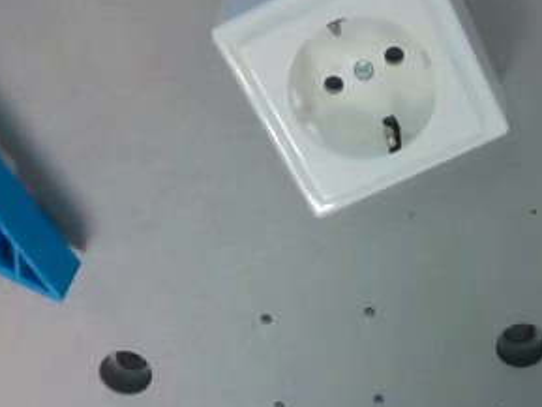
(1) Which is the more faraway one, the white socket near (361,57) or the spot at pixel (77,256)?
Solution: The spot at pixel (77,256).
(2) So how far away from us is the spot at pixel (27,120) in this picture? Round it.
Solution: 15 inches.
